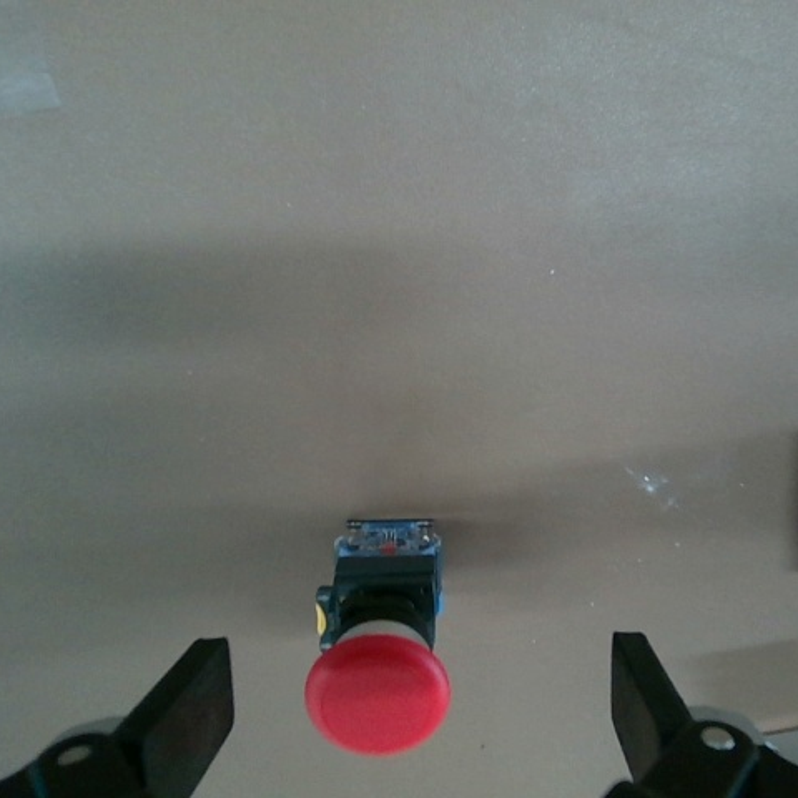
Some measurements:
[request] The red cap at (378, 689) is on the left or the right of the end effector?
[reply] Left
